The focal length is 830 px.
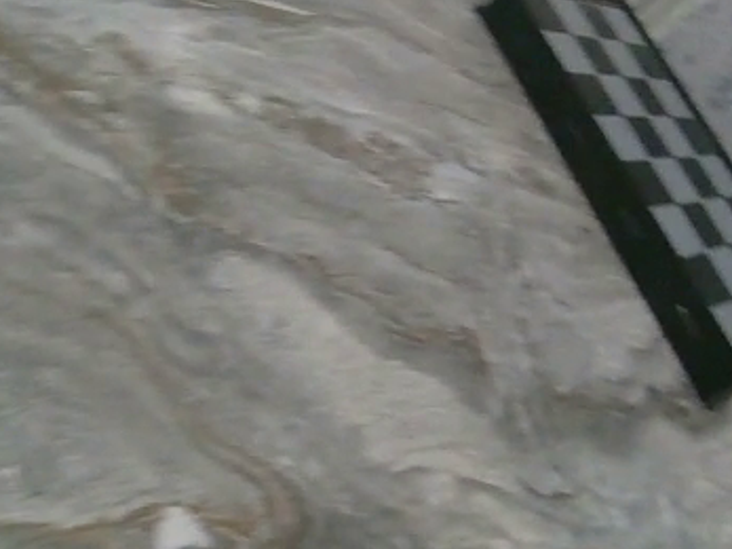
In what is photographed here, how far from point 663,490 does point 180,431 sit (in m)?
0.311

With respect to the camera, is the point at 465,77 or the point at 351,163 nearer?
the point at 351,163

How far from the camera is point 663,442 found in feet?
1.730

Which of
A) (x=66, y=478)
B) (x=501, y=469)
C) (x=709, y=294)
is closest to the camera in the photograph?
(x=66, y=478)

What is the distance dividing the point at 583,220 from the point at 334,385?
11.35 inches

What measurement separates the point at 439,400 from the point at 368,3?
0.960 ft

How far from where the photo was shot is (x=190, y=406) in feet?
1.115

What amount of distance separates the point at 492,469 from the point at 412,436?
2.04 inches

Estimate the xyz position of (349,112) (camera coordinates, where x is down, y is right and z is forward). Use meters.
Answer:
(-0.098, -0.010, 0.498)

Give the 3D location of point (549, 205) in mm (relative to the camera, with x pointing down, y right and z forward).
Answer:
(-49, 130, 586)

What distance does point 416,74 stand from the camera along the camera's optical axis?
0.564 metres

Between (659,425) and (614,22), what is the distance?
1.165ft

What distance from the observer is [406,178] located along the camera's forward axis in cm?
50.2

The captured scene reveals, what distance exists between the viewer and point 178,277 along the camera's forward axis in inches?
14.41

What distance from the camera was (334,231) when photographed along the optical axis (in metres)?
0.442

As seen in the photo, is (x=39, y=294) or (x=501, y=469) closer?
(x=39, y=294)

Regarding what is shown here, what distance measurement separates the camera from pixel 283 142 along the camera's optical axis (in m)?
0.450

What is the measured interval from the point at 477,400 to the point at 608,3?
42.9 cm

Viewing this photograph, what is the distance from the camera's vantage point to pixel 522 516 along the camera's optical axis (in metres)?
0.424

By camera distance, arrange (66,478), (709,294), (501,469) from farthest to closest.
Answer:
(709,294) > (501,469) > (66,478)

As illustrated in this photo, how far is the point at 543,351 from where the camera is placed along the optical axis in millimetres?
501

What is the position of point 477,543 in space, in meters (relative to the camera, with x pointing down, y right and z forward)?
(0.127, 0.053, 0.399)

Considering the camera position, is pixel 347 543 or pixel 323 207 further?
pixel 323 207
